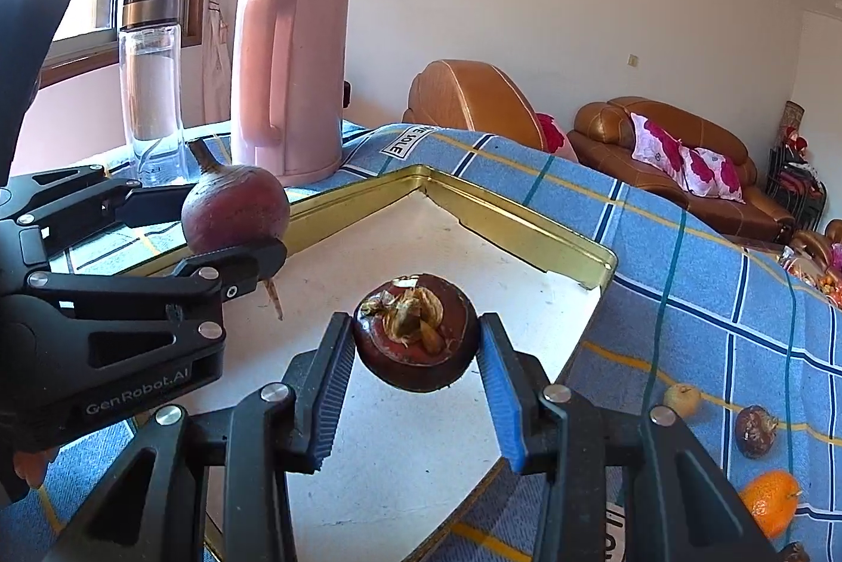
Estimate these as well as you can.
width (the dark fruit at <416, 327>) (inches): 1.5
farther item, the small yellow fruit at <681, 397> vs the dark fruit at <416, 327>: small yellow fruit
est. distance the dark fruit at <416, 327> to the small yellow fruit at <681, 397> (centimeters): 19.4
